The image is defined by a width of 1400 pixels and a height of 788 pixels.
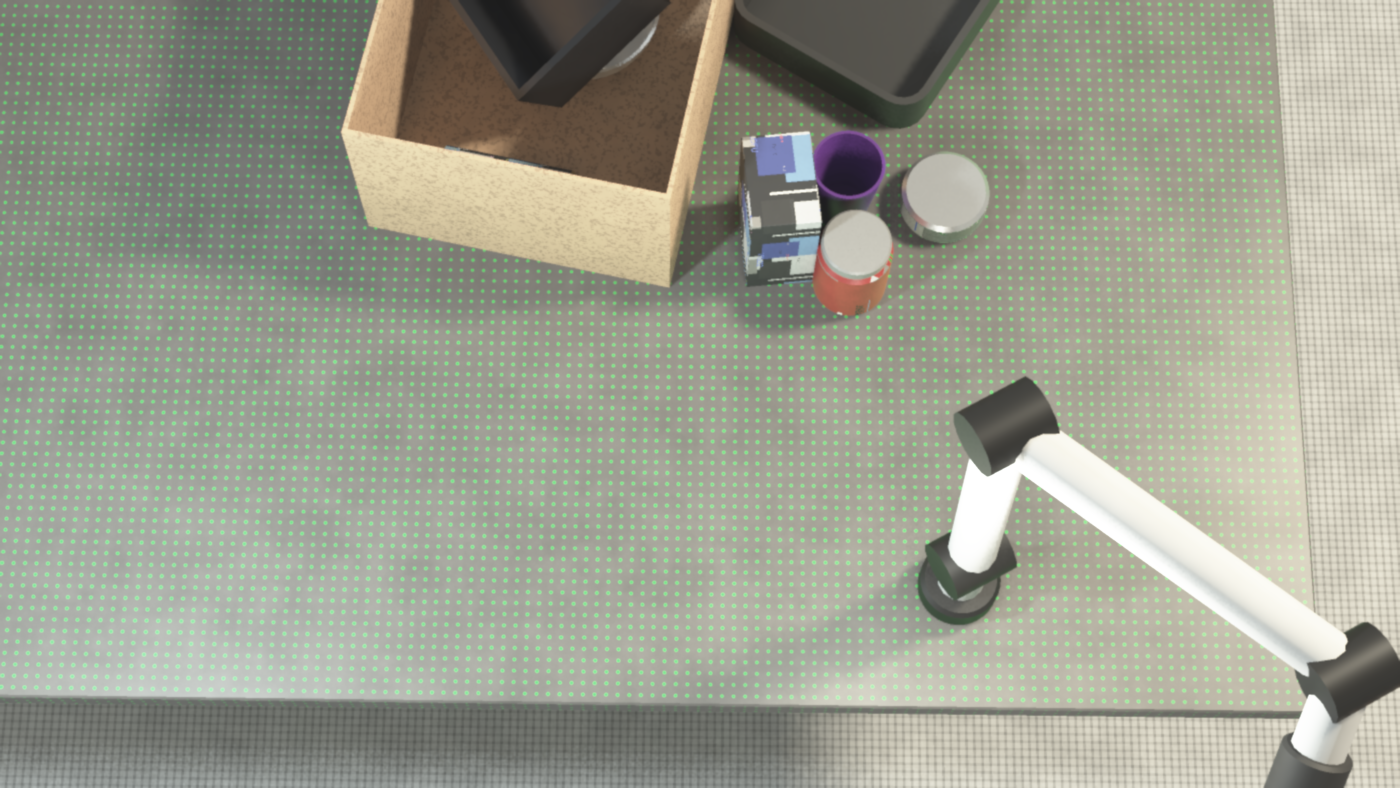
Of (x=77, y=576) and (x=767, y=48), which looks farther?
(x=767, y=48)

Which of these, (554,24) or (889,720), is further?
(889,720)

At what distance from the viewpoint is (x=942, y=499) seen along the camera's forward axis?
2.380m

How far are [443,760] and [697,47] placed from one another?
113.2 centimetres

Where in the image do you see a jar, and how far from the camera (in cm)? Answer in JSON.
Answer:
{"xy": [852, 262], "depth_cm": 233.8}

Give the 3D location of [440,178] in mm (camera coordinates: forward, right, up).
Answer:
(2304, -237, 197)

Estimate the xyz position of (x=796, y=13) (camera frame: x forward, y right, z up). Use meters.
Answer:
(2.535, 0.097, 0.382)

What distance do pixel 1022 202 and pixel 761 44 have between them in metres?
0.302

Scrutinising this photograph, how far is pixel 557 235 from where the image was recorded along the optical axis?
93.56 inches

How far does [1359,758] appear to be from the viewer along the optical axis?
3.253 metres

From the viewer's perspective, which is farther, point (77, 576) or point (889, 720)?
point (889, 720)

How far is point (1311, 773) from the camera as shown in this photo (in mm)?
1947

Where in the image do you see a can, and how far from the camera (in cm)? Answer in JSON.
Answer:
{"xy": [944, 197], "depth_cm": 243.9}

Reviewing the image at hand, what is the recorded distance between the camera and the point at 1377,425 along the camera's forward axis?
339.6 centimetres

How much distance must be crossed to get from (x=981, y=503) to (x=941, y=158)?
1.677 ft

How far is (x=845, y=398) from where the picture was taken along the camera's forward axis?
2.410m

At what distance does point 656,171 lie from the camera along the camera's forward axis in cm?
247.9

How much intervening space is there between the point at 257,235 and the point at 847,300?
0.577m

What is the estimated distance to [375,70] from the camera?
91.35 inches
